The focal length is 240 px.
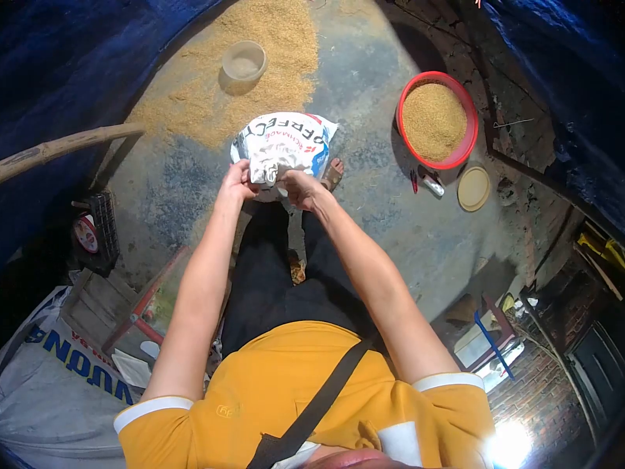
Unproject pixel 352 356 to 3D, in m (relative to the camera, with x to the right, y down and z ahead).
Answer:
(0.051, 0.153, 0.273)

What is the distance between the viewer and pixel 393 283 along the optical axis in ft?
1.078

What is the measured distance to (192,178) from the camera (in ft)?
3.427

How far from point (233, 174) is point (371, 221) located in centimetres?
90.9

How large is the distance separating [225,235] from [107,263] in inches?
53.81

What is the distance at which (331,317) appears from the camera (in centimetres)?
40.3

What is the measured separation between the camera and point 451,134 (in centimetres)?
93.3

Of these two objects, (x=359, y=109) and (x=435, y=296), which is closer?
(x=359, y=109)

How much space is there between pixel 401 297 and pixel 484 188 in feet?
4.329

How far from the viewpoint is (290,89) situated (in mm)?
884

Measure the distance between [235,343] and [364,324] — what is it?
0.242 metres

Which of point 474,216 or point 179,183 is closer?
point 179,183

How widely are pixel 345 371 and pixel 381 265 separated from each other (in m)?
0.163

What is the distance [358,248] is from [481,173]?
1.266 metres

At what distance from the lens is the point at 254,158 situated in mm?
456

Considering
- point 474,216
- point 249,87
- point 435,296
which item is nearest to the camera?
point 249,87

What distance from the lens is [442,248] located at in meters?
1.340

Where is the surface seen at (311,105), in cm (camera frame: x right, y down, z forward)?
(0.1, -56.1, 94.5)

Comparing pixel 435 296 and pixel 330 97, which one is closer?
pixel 330 97

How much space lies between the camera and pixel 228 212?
0.414m

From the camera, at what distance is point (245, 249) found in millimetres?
705

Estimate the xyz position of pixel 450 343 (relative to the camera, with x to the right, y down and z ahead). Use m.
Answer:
(1.327, 1.028, 1.845)

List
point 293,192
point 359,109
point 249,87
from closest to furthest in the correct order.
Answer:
1. point 293,192
2. point 249,87
3. point 359,109
